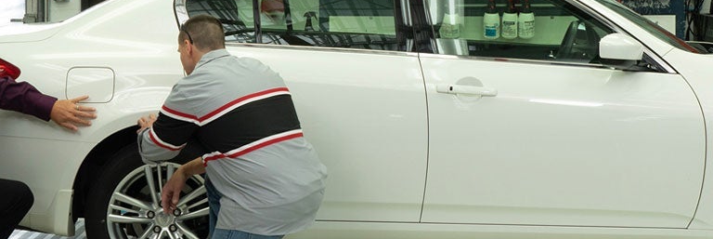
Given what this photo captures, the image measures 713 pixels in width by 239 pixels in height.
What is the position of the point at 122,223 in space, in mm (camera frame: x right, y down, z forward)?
(-899, 400, 4697)

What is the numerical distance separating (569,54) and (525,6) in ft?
0.84

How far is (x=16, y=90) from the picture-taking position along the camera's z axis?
4544mm

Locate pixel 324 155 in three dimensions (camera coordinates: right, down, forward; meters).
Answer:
(-0.12, 0.14, 4.52)

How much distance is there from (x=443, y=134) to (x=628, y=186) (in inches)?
28.5

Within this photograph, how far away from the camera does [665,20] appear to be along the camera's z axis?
884 cm

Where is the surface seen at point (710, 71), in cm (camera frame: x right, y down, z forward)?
(134, -18, 448)

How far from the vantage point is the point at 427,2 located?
4.66 meters

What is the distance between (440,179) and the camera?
177 inches

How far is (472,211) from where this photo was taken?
178 inches

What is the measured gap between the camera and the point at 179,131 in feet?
13.1

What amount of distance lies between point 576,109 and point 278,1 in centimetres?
122

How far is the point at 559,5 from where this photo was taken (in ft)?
15.2

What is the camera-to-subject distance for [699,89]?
14.6 ft

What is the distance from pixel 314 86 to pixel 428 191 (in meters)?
0.58

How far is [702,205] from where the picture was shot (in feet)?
14.7

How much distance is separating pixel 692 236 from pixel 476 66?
3.45 feet

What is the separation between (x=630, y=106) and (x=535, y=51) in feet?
1.36
